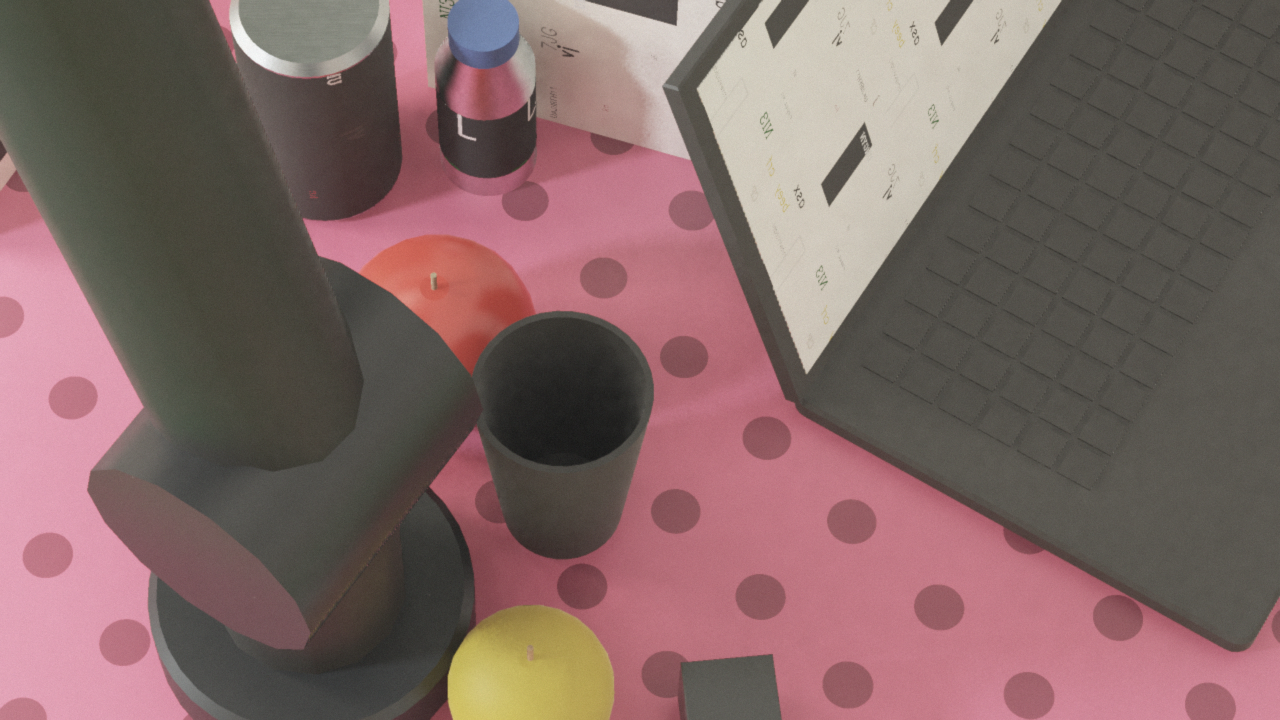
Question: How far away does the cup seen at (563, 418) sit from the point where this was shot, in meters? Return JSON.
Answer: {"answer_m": 1.29}

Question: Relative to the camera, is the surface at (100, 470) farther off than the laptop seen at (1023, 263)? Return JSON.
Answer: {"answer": false}

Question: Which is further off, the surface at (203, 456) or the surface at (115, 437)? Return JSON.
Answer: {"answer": "surface at (115, 437)"}

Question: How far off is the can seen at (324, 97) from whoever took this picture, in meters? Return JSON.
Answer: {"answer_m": 1.28}

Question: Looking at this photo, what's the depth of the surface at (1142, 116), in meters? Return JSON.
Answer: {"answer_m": 1.39}

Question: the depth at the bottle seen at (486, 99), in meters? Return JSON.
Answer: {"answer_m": 1.31}

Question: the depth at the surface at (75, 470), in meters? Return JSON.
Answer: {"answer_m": 1.31}

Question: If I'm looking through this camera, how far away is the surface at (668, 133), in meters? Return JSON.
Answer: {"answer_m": 1.37}

